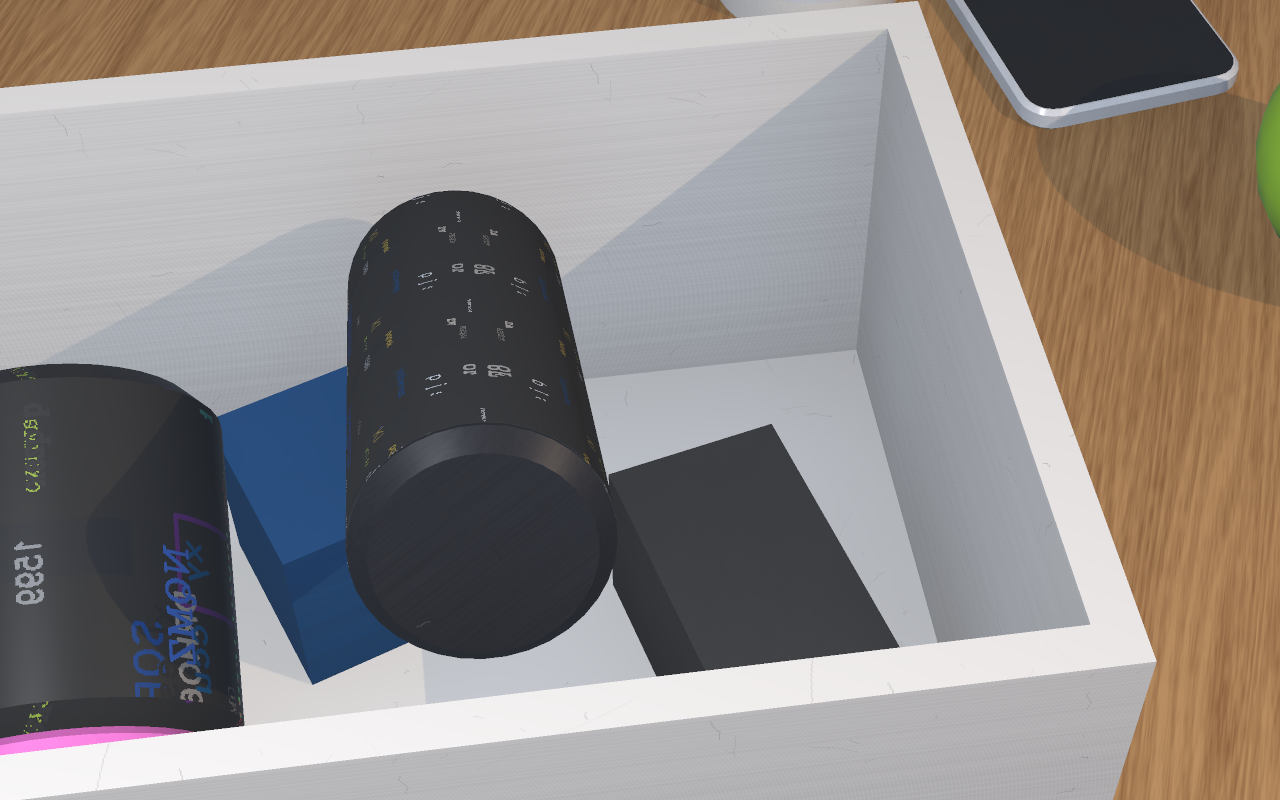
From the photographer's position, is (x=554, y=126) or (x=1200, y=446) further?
(x=1200, y=446)

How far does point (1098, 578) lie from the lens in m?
0.388

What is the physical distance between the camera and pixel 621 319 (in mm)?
565

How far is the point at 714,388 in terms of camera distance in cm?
57.8

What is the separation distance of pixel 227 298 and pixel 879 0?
265 mm

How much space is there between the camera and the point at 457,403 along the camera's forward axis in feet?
1.282

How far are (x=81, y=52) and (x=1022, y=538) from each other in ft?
1.328

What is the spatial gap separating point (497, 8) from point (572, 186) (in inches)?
7.68

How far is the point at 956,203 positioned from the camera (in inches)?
18.02

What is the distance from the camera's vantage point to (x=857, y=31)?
1.637 feet

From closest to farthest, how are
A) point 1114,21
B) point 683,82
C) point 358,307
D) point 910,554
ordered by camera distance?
point 358,307 < point 683,82 < point 910,554 < point 1114,21

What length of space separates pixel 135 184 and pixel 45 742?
0.150 m

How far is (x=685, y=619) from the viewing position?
46.9cm

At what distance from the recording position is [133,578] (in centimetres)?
44.0

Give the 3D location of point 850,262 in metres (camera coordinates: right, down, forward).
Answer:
(0.058, -0.038, 0.560)

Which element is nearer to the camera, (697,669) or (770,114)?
(697,669)

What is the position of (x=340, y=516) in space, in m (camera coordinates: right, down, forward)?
(-0.072, 0.028, 0.484)
